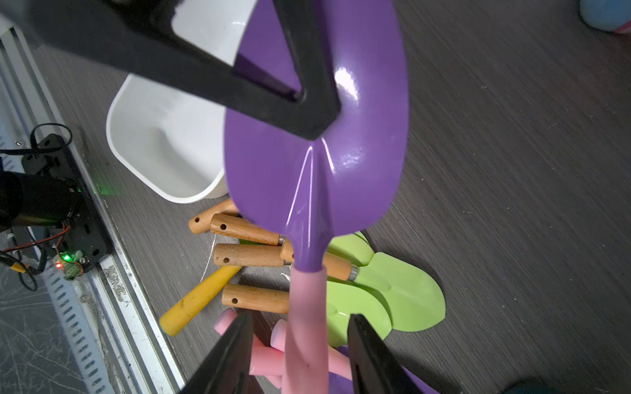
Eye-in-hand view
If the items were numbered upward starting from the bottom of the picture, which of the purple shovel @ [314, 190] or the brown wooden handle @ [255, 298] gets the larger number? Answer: The purple shovel
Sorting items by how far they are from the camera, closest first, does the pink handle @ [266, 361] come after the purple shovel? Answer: Yes
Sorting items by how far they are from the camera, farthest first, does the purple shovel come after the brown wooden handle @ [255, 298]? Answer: Yes
